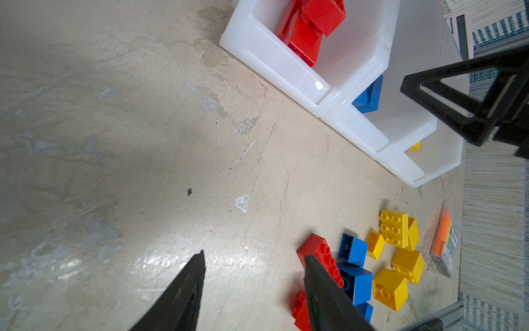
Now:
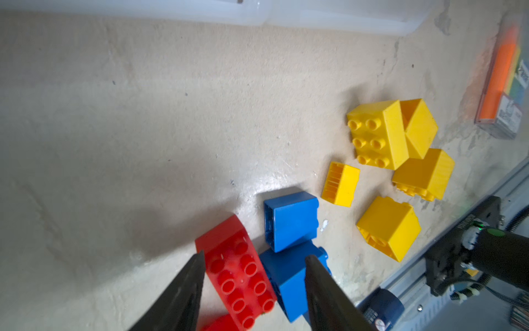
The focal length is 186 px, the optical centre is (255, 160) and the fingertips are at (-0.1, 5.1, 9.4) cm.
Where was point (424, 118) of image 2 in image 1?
[415, 229]
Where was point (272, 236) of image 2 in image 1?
[348, 252]
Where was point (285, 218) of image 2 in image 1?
[356, 245]
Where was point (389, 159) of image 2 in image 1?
[400, 241]
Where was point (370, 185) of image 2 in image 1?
[382, 258]
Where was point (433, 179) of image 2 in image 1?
[415, 267]
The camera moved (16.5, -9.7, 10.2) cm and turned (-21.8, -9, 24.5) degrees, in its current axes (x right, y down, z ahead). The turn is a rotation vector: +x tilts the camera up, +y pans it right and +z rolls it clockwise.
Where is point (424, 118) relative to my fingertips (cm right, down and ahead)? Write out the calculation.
In image 1: (415, 229)
Lens distortion: small
With the camera's turn undone = (415, 229) rotated by (21.8, 9, -24.5) degrees = (476, 72)
Disparity in x = 476 − 424 = 52 px
Pixels from centre = 476 − 255 = 221 px
Depth = (focal length × move right − pixels from centre × move ahead) / disparity = (186 × 16.5 − 221 × 10.2) / 52 = (3069 − 2254.2) / 52 = 814.8 / 52 = 15.7 cm
Right of the camera ≈ 14.4 cm
Down from the camera ≈ -3.4 cm
Offset = (right, down, depth) − fingertips = (14.4, -3.4, 15.7) − (-0.1, 5.1, 9.4) = (14.5, -8.5, 6.3) cm
Between the fingers? no
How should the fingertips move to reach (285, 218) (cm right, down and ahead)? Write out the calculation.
In image 1: (356, 245)
Lens distortion: small
With the camera's turn undone = (356, 245) rotated by (21.8, 9, -24.5) degrees = (404, 119)
Disparity in x = 404 − 285 = 119 px
Pixels from centre = 404 − 255 = 149 px
Depth = (focal length × move right − pixels from centre × move ahead) / disparity = (186 × 16.5 − 149 × 10.2) / 119 = (3069 − 1519.8) / 119 = 1549.2 / 119 = 13.0 cm
Right of the camera ≈ 2.1 cm
Down from the camera ≈ 3.8 cm
Offset = (right, down, depth) − fingertips = (2.1, 3.8, 13.0) − (-0.1, 5.1, 9.4) = (2.2, -1.3, 3.6) cm
Between the fingers? no
